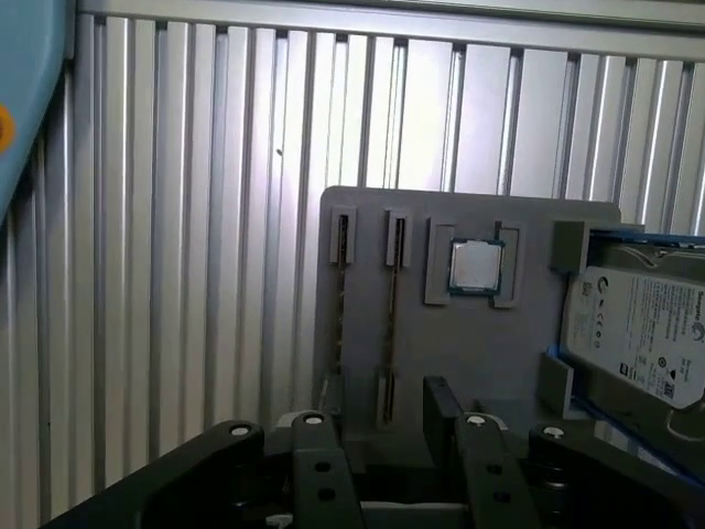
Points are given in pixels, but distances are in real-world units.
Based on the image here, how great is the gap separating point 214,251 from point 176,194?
46mm

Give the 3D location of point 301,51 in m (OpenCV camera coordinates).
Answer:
(-0.035, -0.145, 0.287)

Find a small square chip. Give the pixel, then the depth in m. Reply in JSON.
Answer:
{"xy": [476, 268], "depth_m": 0.287}

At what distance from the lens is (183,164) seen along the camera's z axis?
0.296m

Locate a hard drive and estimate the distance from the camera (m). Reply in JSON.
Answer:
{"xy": [639, 332], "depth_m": 0.224}

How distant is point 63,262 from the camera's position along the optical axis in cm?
30.3

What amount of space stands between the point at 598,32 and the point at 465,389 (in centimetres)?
25.8

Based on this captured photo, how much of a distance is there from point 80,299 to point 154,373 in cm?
7.3

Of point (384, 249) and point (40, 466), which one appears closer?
point (384, 249)

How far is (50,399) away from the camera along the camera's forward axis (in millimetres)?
314

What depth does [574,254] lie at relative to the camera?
26.9cm

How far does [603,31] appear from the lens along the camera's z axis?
0.287 metres

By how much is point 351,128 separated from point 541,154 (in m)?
0.131

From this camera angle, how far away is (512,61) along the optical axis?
291mm

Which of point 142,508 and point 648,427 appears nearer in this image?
point 142,508

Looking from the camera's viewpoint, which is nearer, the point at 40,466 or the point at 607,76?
the point at 607,76

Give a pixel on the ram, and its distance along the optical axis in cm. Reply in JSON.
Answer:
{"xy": [391, 320], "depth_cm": 29.8}

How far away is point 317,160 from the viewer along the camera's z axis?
29.6 cm

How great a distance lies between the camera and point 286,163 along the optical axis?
0.296 m

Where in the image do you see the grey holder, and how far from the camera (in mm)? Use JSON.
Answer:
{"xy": [496, 357], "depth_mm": 305}

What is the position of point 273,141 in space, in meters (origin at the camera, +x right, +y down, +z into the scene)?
(-0.054, -0.087, 0.294)
